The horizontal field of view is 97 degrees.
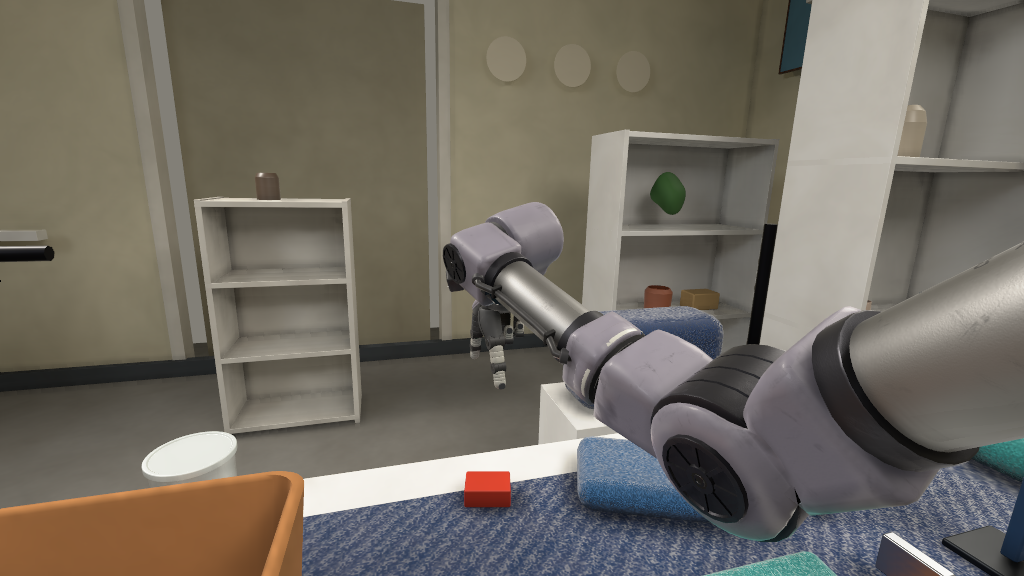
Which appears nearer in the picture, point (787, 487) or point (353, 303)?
point (787, 487)

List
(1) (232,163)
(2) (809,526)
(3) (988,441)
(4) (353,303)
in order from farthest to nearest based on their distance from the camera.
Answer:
(1) (232,163) → (4) (353,303) → (2) (809,526) → (3) (988,441)

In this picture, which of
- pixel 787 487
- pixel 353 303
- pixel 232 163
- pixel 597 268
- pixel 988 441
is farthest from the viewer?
pixel 232 163

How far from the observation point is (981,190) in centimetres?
191.3

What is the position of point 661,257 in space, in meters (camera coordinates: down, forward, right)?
(-0.182, 2.731, 0.891)

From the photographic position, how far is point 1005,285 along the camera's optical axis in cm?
14.9

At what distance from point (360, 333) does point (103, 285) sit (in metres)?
1.443

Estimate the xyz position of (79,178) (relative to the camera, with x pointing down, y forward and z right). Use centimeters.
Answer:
(-58.8, 246.3, -232.4)

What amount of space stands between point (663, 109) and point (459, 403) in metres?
2.503

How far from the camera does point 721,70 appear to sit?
337.7 cm

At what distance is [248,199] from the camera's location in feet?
6.897

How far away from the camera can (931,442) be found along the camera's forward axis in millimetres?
179

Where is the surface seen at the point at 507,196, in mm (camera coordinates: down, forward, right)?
(-627, 3140, -31)

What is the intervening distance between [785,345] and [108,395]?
135.44 inches

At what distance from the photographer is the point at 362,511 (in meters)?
0.678

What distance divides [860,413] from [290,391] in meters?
2.706

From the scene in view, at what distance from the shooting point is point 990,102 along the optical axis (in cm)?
187.3

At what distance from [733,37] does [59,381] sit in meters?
4.870

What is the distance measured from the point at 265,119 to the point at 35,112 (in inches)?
41.28

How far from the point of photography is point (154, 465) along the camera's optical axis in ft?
2.093

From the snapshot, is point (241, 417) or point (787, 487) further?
point (241, 417)

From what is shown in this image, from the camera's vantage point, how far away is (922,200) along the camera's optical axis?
2088mm
